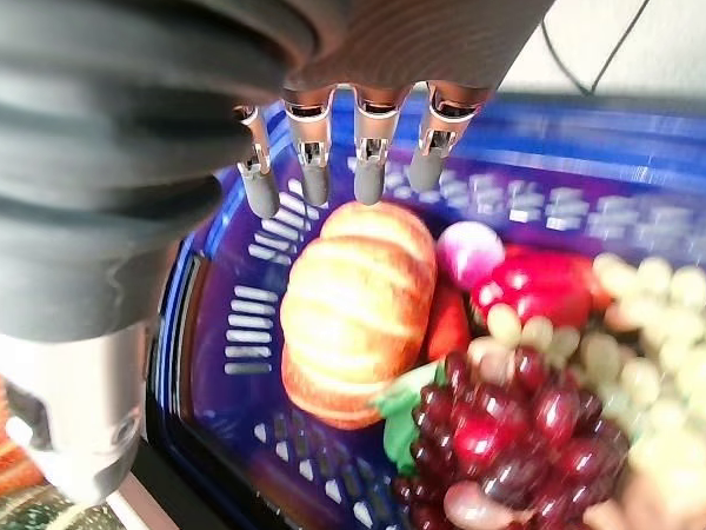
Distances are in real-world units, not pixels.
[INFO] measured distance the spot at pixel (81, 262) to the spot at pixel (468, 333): 13 inches.
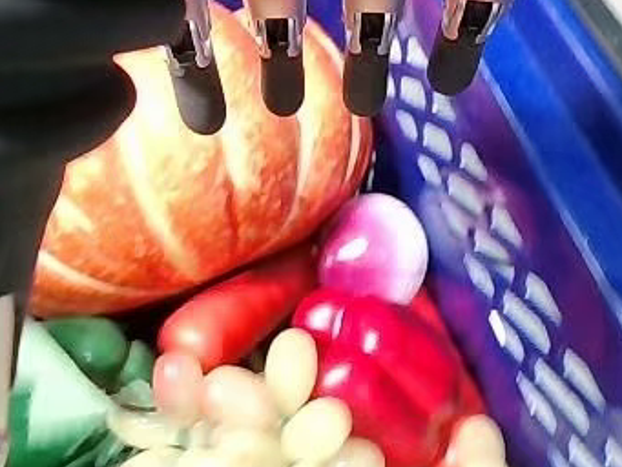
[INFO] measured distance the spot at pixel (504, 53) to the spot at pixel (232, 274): 6 inches.
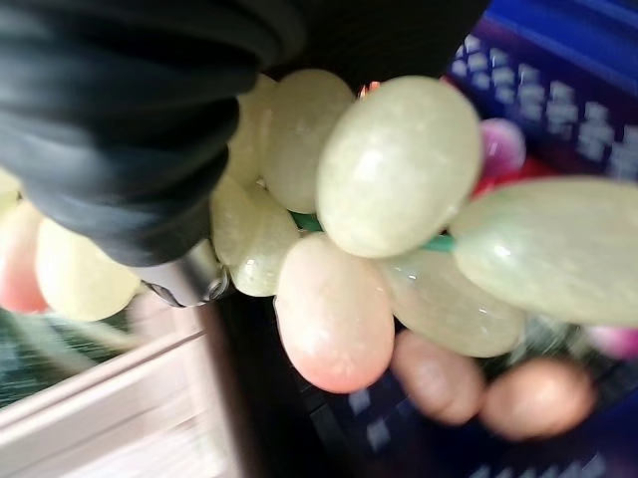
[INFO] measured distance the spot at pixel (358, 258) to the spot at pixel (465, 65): 12 inches.
